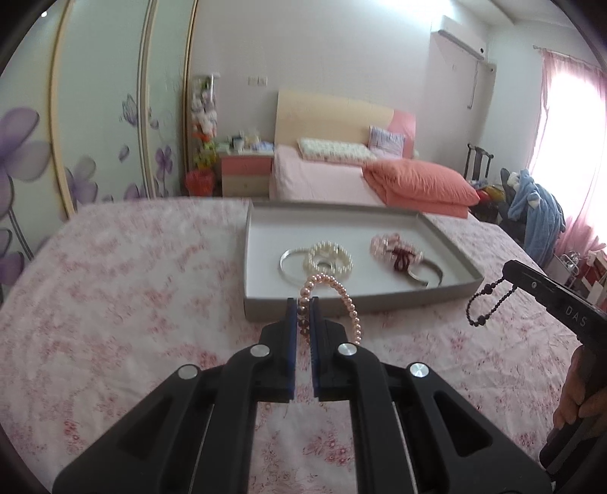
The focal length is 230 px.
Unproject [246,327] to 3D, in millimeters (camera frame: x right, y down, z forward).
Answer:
(-55, 78, 214)

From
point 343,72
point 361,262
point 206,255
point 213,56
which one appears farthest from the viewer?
point 343,72

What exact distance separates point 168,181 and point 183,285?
1806 millimetres

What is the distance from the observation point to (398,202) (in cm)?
125.4

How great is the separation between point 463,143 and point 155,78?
340.0 centimetres

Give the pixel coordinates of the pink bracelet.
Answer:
(347, 300)

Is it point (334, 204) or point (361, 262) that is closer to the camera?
point (361, 262)

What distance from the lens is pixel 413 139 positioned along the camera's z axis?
216.7 centimetres

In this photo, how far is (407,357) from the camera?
0.658 ft

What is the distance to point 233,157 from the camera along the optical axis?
5.918 feet

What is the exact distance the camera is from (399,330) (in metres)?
0.23

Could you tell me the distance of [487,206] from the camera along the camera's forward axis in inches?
71.20

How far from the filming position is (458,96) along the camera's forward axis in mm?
1938

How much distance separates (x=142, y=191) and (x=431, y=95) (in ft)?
9.76

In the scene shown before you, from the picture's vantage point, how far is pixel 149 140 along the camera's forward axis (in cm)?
119.5

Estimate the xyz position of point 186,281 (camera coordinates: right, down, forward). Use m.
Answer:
(-0.139, 0.039, 0.252)

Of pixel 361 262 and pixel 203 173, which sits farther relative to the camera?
pixel 203 173

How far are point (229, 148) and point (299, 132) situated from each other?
26.70 inches
